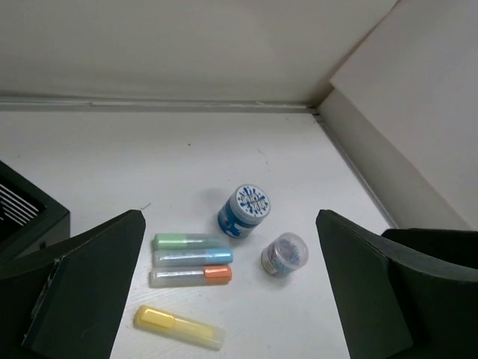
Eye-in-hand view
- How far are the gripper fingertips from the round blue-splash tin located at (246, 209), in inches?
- Estimated at 11.7 inches.
